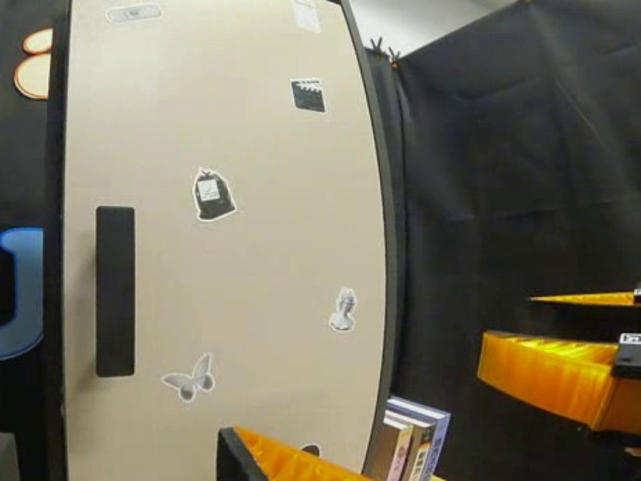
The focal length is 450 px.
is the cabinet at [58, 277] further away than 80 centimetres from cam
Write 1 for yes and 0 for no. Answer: 0
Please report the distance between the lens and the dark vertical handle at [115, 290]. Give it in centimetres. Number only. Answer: 33.5
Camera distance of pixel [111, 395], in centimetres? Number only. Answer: 34.4
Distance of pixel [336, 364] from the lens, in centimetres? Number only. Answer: 47.4
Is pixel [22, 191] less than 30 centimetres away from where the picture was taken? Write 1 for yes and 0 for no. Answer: 0
